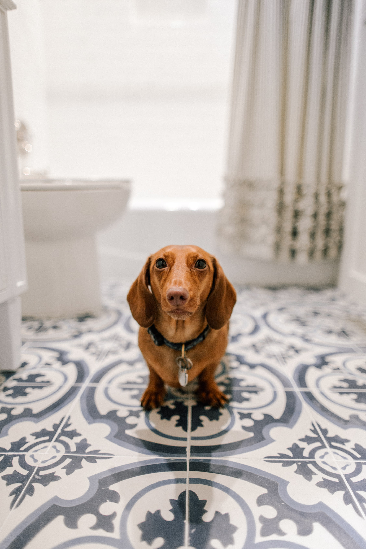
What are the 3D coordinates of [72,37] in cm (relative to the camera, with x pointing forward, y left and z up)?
(211, 69, 150)

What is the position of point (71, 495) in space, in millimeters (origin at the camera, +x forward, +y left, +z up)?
(524, 176, -347)

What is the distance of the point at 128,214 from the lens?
183 centimetres

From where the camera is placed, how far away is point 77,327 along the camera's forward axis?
122 cm

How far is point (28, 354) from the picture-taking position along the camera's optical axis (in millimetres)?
1004

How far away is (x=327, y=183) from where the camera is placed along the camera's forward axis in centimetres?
158

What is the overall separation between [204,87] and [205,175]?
0.56 m

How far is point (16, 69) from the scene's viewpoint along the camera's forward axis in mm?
1738

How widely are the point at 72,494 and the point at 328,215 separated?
1.54 metres

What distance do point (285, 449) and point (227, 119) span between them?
205 cm

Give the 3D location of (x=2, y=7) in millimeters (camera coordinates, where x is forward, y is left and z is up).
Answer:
(758, 409, 607)

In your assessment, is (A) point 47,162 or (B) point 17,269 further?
(A) point 47,162

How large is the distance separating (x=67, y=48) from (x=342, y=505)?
8.50ft

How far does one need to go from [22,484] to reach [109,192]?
92 centimetres

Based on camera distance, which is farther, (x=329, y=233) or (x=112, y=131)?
(x=112, y=131)

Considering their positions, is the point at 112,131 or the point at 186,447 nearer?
the point at 186,447

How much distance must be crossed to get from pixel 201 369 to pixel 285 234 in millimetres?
1060

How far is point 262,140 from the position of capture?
156 centimetres

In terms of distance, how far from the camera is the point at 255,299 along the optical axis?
1.56 meters

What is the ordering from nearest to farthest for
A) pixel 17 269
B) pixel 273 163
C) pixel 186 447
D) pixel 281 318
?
pixel 186 447 < pixel 17 269 < pixel 281 318 < pixel 273 163

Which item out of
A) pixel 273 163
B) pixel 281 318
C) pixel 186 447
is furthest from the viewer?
pixel 273 163

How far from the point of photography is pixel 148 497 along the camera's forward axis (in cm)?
52

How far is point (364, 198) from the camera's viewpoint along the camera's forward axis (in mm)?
1454
